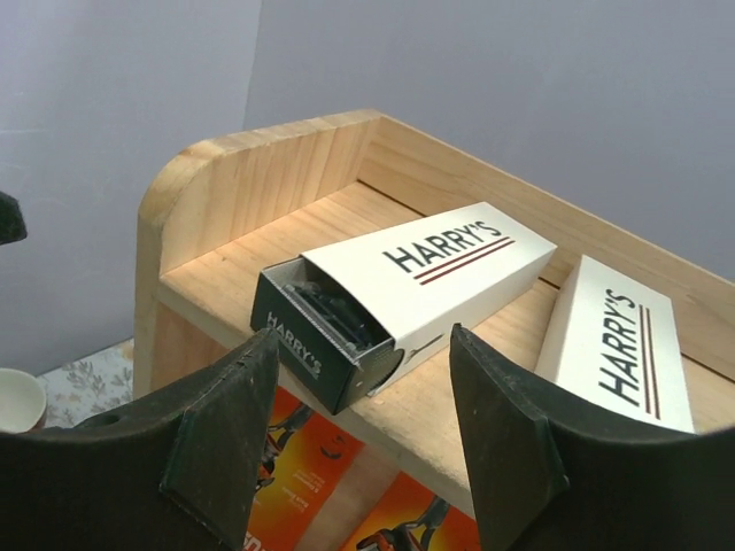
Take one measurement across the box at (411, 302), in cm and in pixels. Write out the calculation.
Actual size: about 6.3 cm
Edge pixels: (375, 232), (437, 351)
Size in the image = sqrt((437 - 375)^2 + (351 - 232)^2) = 134 px
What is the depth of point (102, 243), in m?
0.599
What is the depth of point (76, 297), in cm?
61.5
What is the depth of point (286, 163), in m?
0.243
